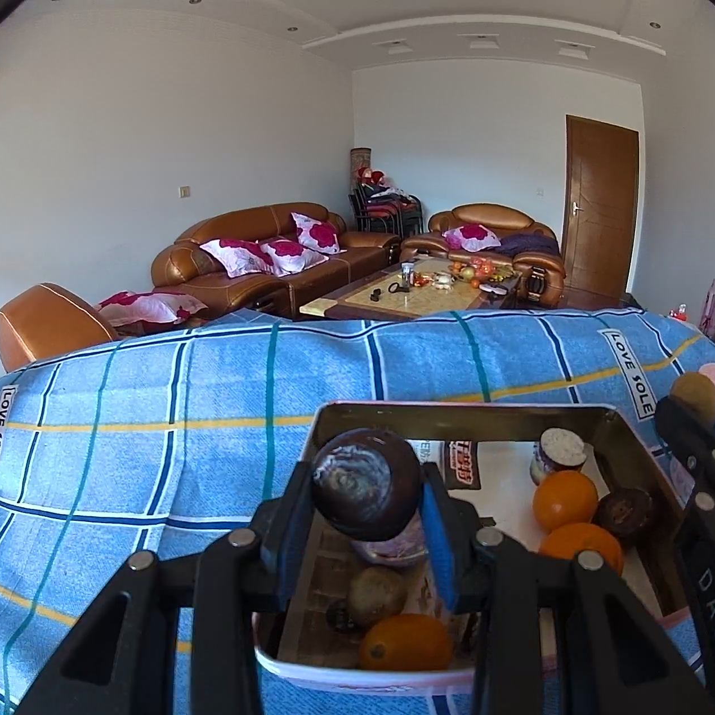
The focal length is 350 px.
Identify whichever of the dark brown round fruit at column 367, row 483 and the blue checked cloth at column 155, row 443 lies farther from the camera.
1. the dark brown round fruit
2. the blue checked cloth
2

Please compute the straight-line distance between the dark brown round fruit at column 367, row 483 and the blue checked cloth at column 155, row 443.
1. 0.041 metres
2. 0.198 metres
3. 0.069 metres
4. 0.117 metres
2

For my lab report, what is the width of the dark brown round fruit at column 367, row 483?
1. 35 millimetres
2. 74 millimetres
1

